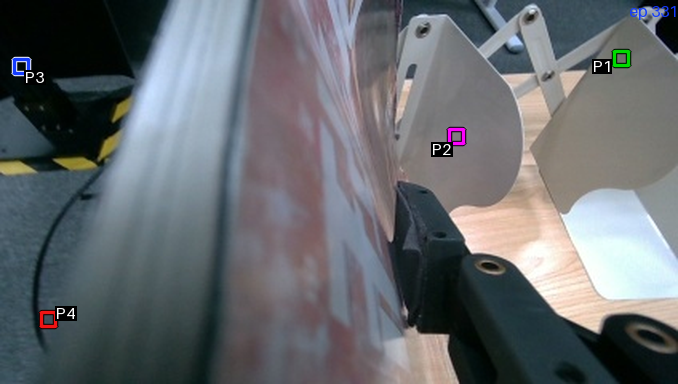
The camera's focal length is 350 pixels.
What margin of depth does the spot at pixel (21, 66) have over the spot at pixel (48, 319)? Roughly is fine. 13 cm.
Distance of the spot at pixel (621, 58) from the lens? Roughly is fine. 23 cm.
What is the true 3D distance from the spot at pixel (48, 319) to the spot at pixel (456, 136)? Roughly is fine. 102 cm.
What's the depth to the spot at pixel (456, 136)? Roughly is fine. 22 cm.
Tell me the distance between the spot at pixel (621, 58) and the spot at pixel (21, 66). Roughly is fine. 130 cm.
